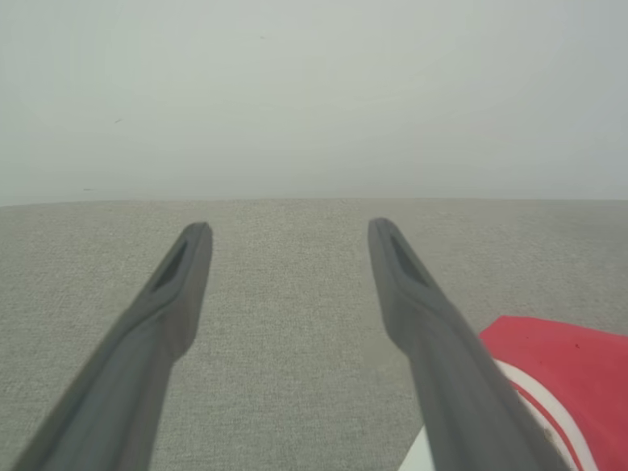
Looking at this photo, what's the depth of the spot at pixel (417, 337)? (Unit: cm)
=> 7.8
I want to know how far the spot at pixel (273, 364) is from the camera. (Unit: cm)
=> 26.5
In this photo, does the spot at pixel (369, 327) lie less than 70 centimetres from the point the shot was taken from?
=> Yes.
